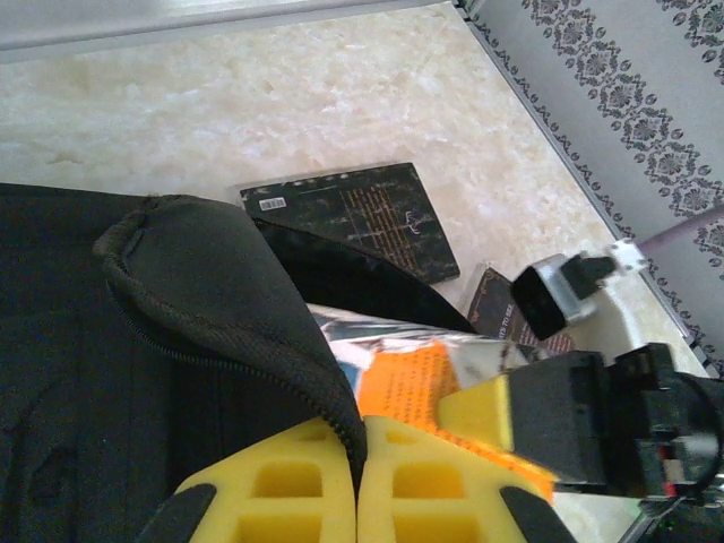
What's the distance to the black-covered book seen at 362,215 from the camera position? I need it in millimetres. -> 472 millimeters.
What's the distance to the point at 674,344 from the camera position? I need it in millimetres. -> 596 millimeters.
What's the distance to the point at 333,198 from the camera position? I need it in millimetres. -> 467 millimeters.
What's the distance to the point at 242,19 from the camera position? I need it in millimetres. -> 541 millimeters.
